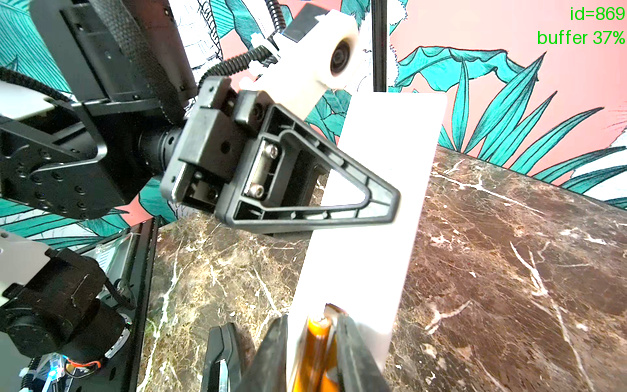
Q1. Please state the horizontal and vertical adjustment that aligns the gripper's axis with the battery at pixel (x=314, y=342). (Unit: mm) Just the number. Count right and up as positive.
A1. (2, -5)

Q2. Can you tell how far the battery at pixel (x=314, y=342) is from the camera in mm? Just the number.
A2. 94

